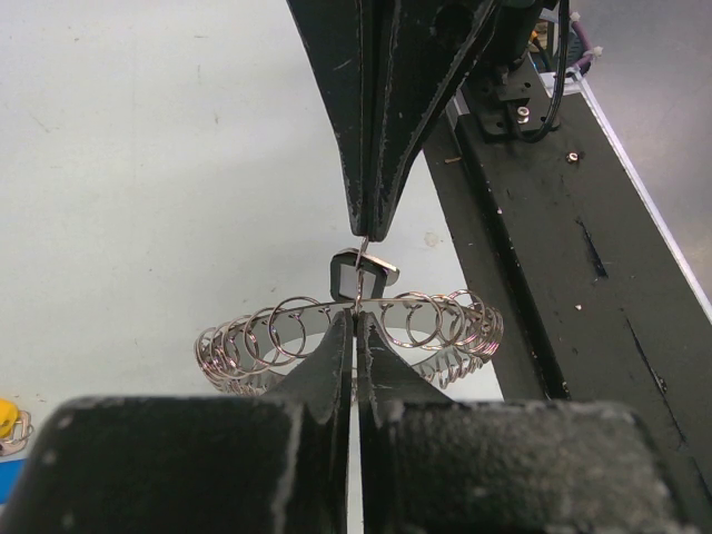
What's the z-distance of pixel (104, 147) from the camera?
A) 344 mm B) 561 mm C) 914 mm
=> A) 344 mm
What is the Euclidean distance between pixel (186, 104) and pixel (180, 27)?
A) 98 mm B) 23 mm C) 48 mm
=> A) 98 mm
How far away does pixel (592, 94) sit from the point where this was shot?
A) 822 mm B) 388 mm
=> B) 388 mm
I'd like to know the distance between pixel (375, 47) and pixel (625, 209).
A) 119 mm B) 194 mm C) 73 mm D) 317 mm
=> D) 317 mm
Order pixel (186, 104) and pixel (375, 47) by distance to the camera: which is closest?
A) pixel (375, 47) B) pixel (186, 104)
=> A) pixel (375, 47)
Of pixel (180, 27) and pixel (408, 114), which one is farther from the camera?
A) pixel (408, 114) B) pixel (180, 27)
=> B) pixel (180, 27)
